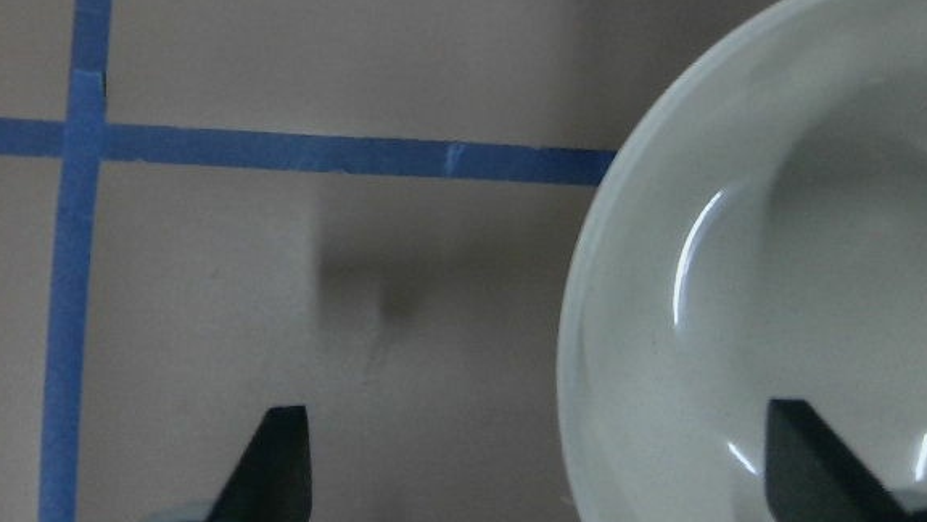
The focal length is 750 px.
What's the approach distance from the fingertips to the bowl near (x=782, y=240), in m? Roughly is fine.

Roughly 0.04 m

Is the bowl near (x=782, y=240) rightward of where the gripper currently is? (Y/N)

Y

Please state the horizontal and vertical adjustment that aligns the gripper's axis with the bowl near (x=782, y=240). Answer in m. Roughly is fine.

0.07 m right / 0.03 m up

